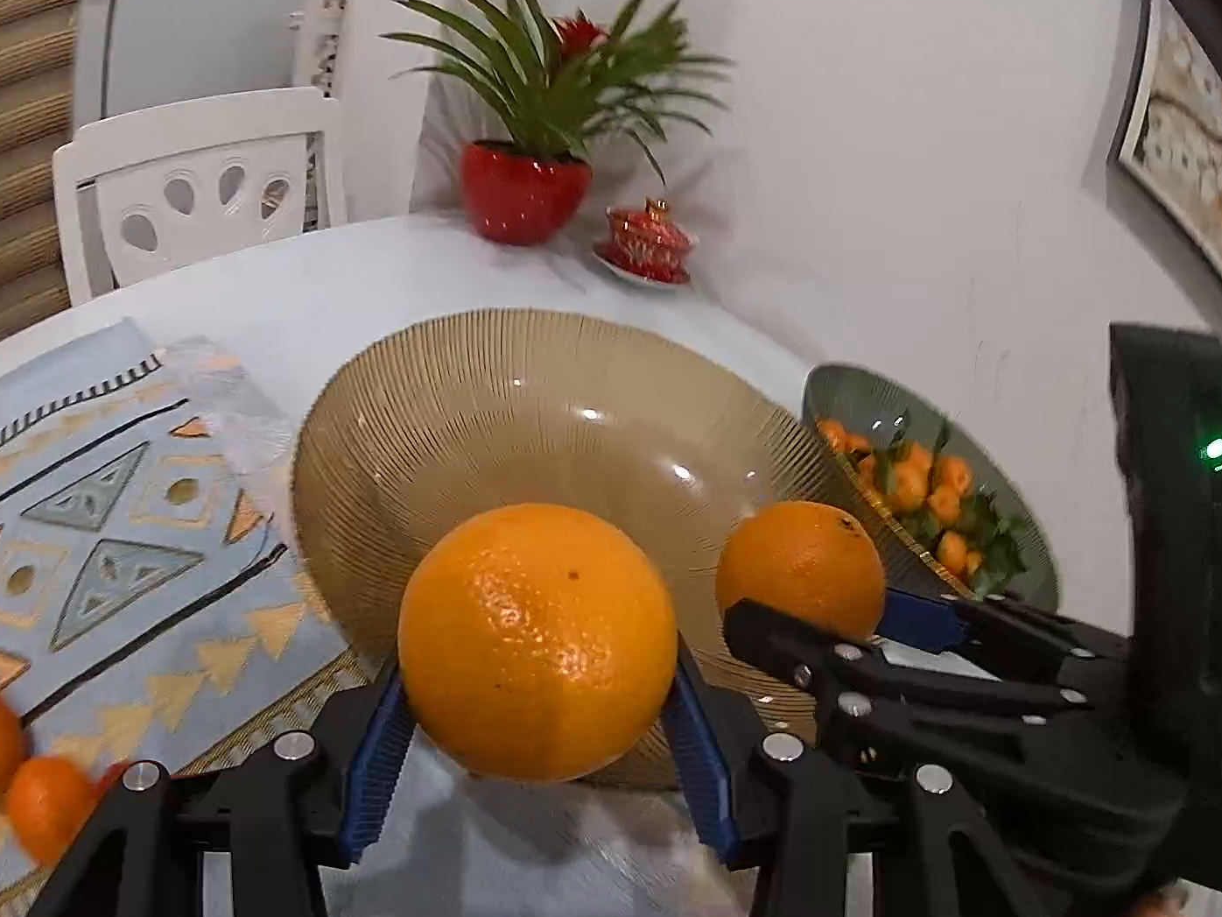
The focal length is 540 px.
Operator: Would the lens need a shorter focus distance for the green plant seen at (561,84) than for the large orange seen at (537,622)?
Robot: No.
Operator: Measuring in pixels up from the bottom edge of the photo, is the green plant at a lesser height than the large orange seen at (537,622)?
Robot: No.
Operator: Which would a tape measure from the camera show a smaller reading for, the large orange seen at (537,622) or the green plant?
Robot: The large orange.
